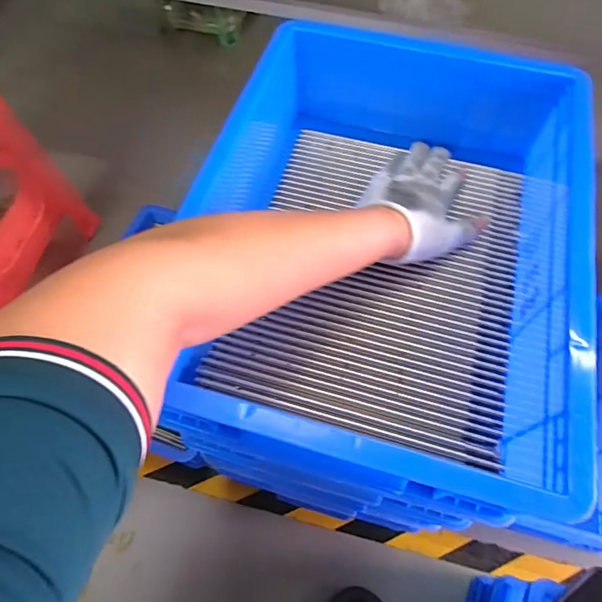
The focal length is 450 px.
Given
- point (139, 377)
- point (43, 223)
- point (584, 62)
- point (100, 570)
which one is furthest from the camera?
point (584, 62)

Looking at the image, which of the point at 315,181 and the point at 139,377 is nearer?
the point at 139,377

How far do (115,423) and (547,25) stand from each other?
6.579 ft

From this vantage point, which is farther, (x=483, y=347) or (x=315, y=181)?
(x=315, y=181)

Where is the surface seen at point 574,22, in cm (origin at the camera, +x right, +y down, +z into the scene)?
(94.7, -96.5, 155.9)

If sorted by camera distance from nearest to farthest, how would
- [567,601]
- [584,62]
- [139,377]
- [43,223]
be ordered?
[139,377] < [567,601] < [43,223] < [584,62]

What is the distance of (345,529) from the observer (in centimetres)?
70.2

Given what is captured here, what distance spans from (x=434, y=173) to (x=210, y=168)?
23.2 centimetres

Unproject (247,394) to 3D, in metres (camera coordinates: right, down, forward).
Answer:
(-0.044, 0.077, 0.373)

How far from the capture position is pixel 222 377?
38.0 centimetres

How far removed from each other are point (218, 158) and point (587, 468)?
1.125 feet

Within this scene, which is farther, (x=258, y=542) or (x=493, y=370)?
(x=258, y=542)

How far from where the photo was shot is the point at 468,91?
474 mm

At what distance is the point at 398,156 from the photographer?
49.0cm

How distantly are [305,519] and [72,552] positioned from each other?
625mm

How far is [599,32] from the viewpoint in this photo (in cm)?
153.1

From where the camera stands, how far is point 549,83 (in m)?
0.435

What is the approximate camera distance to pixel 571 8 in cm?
154.4

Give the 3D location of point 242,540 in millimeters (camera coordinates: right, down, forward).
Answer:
(-88, 362, 681)

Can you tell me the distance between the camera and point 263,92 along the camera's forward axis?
17.44 inches

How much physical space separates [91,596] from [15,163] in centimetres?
68.5

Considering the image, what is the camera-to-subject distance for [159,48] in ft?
4.137

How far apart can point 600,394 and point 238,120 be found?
0.733 m
